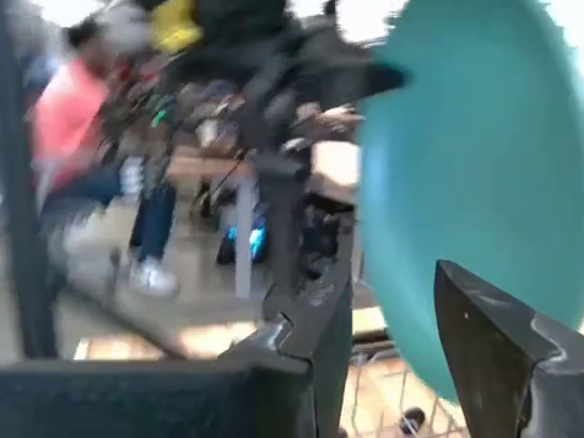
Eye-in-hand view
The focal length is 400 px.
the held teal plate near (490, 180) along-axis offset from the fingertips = 0.122 metres
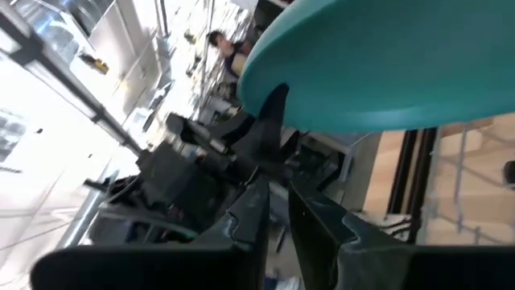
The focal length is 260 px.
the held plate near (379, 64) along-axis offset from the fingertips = 0.095 metres
